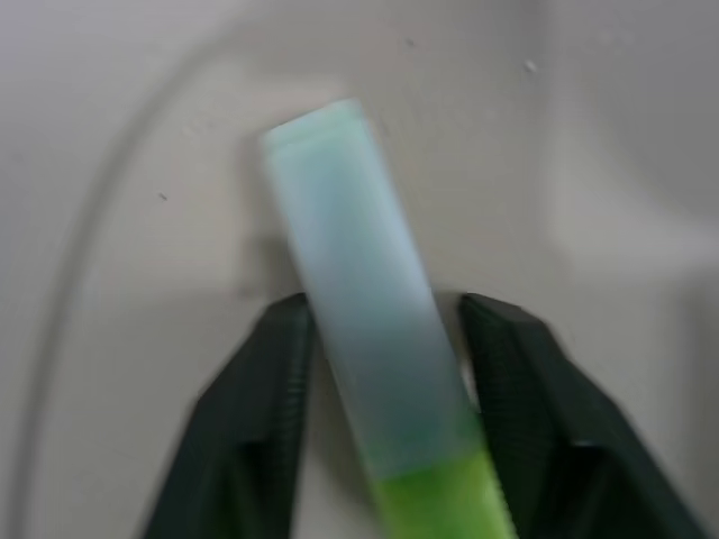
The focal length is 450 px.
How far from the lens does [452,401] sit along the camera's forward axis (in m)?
0.089

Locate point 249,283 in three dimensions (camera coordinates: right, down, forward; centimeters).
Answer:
(-2.4, 0.3, 9.7)

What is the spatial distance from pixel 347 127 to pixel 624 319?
76 mm

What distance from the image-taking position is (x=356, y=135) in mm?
100

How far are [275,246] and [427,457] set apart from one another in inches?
2.11

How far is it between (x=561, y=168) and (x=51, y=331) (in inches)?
4.93

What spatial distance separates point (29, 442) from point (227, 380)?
0.210ft

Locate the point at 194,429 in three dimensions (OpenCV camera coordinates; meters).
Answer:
(-0.025, 0.024, 0.067)

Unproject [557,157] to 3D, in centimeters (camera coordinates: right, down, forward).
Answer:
(4.6, -2.7, 10.2)

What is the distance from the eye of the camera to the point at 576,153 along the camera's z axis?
10.2 centimetres

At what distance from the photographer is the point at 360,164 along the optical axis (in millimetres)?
98

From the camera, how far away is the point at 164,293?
10.1 cm

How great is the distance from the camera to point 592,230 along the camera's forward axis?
10.0 centimetres

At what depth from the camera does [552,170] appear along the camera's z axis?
10.2 centimetres

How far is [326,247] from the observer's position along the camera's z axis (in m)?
0.096

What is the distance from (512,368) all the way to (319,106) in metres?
0.068

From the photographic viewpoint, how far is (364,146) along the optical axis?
0.100 meters

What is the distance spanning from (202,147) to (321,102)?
0.029 metres
